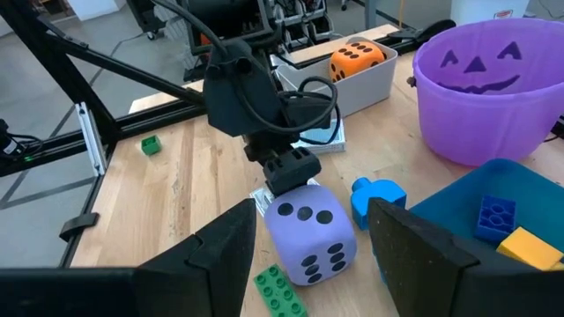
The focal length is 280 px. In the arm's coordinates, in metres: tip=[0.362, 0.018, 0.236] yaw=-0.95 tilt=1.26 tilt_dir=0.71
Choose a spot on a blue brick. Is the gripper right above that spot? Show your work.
Blue brick: at (496, 224)
Spot straight below the gripper: below the picture
Error right in the picture: about 0.168 m
Error up in the picture: about 0.117 m
Picture right, in the arm's axes = (cos(yaw), sin(yaw)) = (cos(-0.95), sin(-0.95)) = (0.582, -0.813)
Picture up, in the arm's axes = (-sin(yaw), cos(yaw)) = (0.813, 0.582)
Move = error right * picture right + error up * picture up = 0.168 * (0.582, -0.813) + 0.117 * (0.813, 0.582) = (0.193, -0.068) m
Target = tip + move = (0.362, 0.018) + (0.193, -0.068) = (0.555, -0.050) m
Length of the move = sqrt(0.193^2 + (-0.068)^2) = 0.205 m
Lined up (within 0.02 m)? 0.205 >= 0.02, so no
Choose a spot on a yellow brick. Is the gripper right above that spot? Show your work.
Yellow brick: at (522, 246)
Spot straight below the gripper: below the picture
Error right in the picture: about 0.173 m
Error up in the picture: about 0.084 m
Picture right, in the arm's axes = (cos(yaw), sin(yaw)) = (cos(-0.95), sin(-0.95)) = (0.582, -0.813)
Picture up, in the arm's axes = (-sin(yaw), cos(yaw)) = (0.813, 0.582)
Move = error right * picture right + error up * picture up = 0.173 * (0.582, -0.813) + 0.084 * (0.813, 0.582) = (0.169, -0.092) m
Target = tip + move = (0.362, 0.018) + (0.169, -0.092) = (0.531, -0.074) m
Length of the move = sqrt(0.169^2 + (-0.092)^2) = 0.192 m
Lined up (within 0.02 m)? 0.192 >= 0.02, so no
